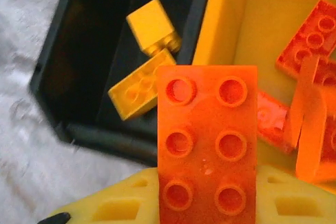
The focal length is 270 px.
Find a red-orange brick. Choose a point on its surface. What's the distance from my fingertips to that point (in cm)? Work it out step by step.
Where the fingertips would meet: pixel (206, 182), depth ~ 9.3 cm
Red-orange brick: pixel (205, 149), depth ~ 7.8 cm
Ahead = object depth - fingertip depth = 7.8 - 9.3 = -1.5 cm
Right of the fingertips ~ 0.0 cm
Down from the fingertips ~ -1.5 cm
Distance = sqrt(ahead**2 + right**2 + down**2) = sqrt((-1.5)**2 + 0.0**2 + (-1.5)**2) = 2.1 cm
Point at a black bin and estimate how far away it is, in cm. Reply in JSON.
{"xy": [71, 39], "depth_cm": 21.7}
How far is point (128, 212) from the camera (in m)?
0.072
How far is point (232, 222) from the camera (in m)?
0.076
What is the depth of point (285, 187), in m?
0.075
